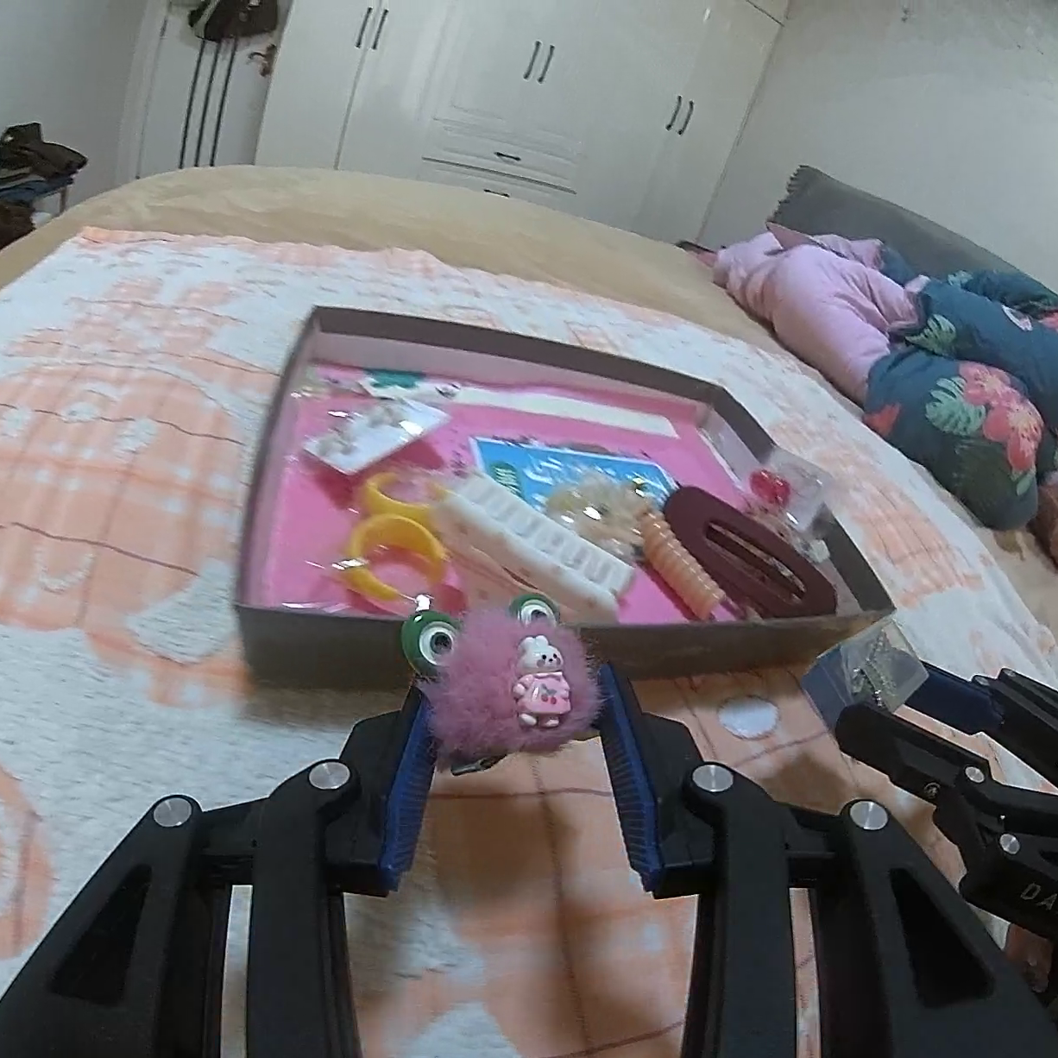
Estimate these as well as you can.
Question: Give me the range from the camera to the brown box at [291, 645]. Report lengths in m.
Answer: 0.142 m

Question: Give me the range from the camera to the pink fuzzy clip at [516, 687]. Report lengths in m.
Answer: 0.096 m

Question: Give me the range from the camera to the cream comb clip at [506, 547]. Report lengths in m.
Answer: 0.180 m

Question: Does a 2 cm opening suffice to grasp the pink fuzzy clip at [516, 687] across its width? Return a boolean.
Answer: false

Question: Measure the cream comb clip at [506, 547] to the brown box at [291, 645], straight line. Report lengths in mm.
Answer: 78 mm

